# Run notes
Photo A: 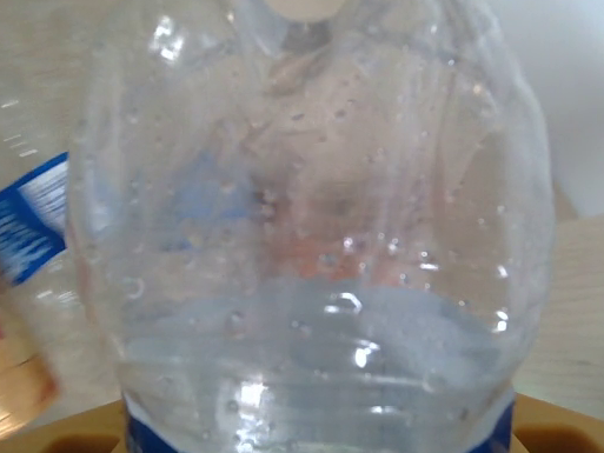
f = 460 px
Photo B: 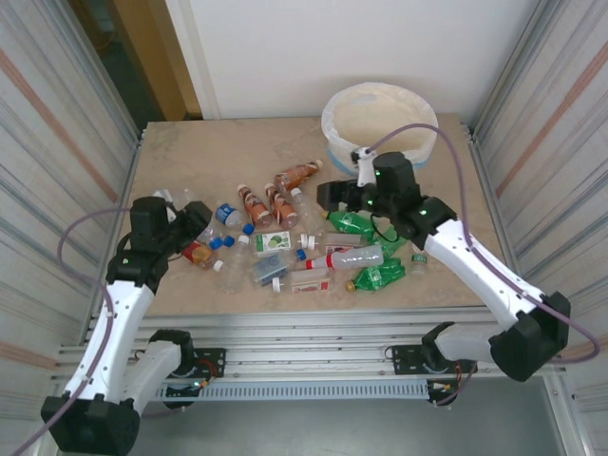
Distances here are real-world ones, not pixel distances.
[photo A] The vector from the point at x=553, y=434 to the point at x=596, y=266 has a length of 38.4 cm.
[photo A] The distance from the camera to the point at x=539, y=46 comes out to 59.8 cm.
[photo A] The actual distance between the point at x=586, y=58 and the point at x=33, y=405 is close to 69.5 cm.
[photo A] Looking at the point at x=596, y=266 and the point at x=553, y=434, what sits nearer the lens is the point at x=553, y=434.
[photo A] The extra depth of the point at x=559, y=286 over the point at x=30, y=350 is 20.5 cm.
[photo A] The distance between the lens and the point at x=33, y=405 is 18.8 cm.
